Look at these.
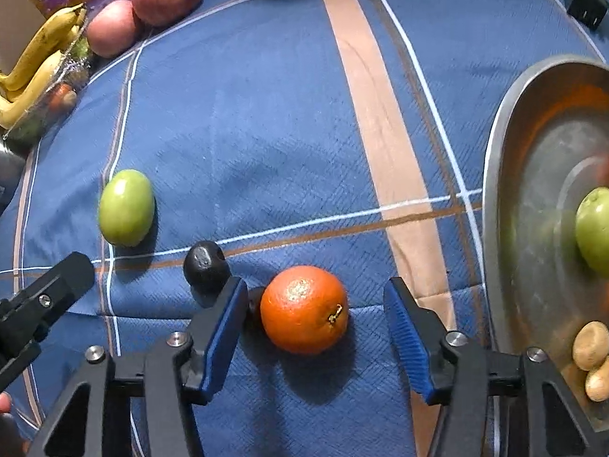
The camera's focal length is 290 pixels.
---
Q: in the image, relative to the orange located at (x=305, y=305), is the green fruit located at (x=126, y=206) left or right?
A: left
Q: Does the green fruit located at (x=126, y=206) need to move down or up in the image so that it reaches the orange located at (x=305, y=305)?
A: down
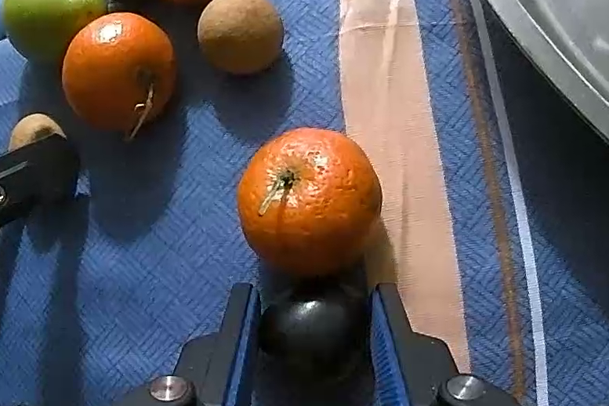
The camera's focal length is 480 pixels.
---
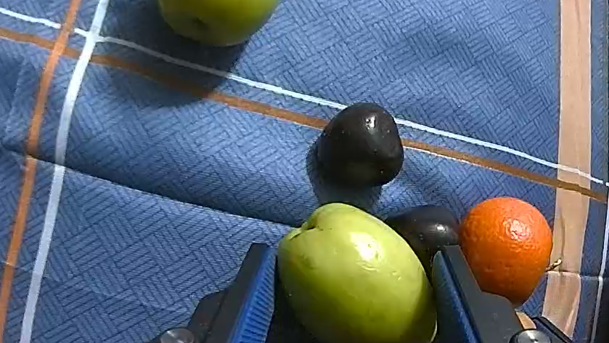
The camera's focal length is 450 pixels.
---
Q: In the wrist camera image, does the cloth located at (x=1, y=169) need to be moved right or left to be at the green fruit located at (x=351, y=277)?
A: right
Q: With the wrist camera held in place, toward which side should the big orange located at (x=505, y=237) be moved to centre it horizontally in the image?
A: left
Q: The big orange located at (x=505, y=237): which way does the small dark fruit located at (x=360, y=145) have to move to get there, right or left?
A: right
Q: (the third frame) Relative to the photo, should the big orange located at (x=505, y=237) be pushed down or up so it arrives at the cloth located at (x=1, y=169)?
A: up
